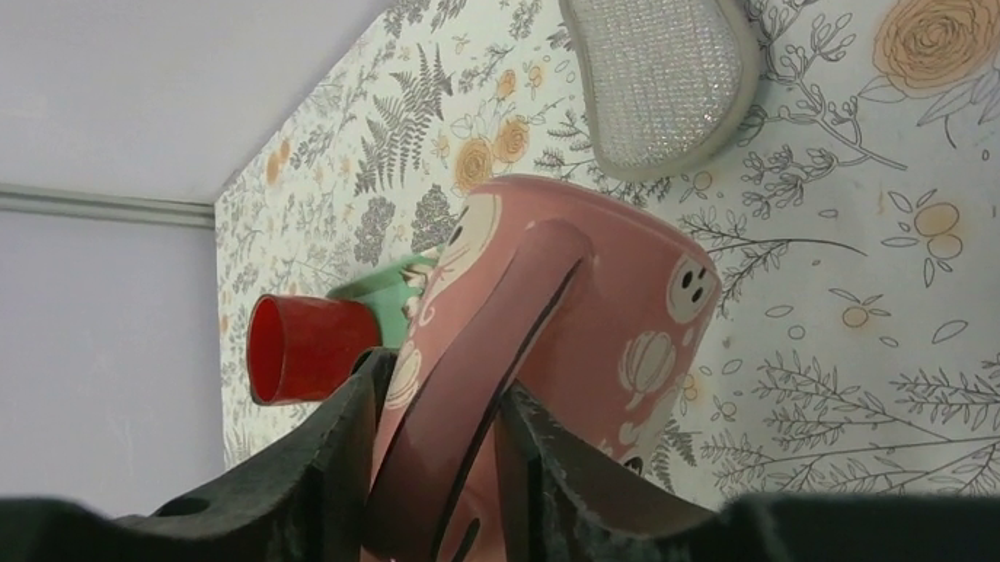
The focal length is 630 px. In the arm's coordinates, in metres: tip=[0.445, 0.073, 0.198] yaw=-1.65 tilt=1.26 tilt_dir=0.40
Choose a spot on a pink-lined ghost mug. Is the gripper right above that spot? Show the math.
Pink-lined ghost mug: pixel (569, 297)
Where the gripper would land: (808, 391)
Offset right in the image ≈ 0.018 m, after correcting for the viewing angle (in raw pixels, the point is left of the landing spot)
Offset up in the image ≈ 0.022 m
Image right, in the arm's axes = (cos(yaw), sin(yaw)) = (cos(-1.65), sin(-1.65)) = (-0.079, -0.997)
Image up, in the arm's axes = (-sin(yaw), cos(yaw)) = (0.997, -0.079)
Move = offset right × image right + offset up × image up = 0.018 × (-0.079, -0.997) + 0.022 × (0.997, -0.079) = (0.021, -0.020) m
New position = tip + move = (0.445, 0.073) + (0.021, -0.020) = (0.466, 0.053) m
Distance to move = √(0.021² + (-0.020)²) = 0.029 m
Lined up (within 0.02 m)? 0.029 ≥ 0.02, so no
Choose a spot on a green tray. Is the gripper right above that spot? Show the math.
Green tray: pixel (382, 290)
Where the gripper would land: (808, 391)
Offset right in the image ≈ -0.324 m
Offset up in the image ≈ 0.087 m
Image right, in the arm's axes = (cos(yaw), sin(yaw)) = (cos(-1.65), sin(-1.65)) = (-0.079, -0.997)
Image up, in the arm's axes = (-sin(yaw), cos(yaw)) = (0.997, -0.079)
Move = offset right × image right + offset up × image up = -0.324 × (-0.079, -0.997) + 0.087 × (0.997, -0.079) = (0.112, 0.316) m
New position = tip + move = (0.445, 0.073) + (0.112, 0.316) = (0.557, 0.389) m
Distance to move = √(0.112² + 0.316²) = 0.335 m
Lined up (within 0.02 m)? 0.335 ≥ 0.02, so no
